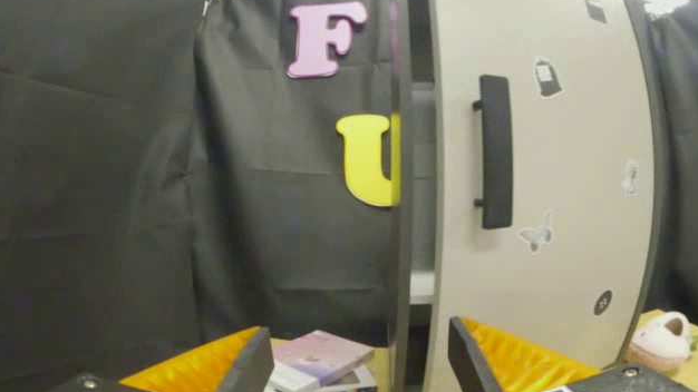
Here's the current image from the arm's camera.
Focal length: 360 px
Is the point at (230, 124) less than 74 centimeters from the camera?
no
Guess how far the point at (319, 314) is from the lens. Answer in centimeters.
The point at (319, 314) lies at roughly 101.5 centimeters from the camera.
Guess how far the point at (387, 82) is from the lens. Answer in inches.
The distance from the camera to the point at (387, 82) is 41.9 inches.
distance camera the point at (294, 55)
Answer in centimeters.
The point at (294, 55) has a depth from the camera of 111.6 centimeters.
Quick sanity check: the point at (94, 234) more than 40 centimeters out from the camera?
yes
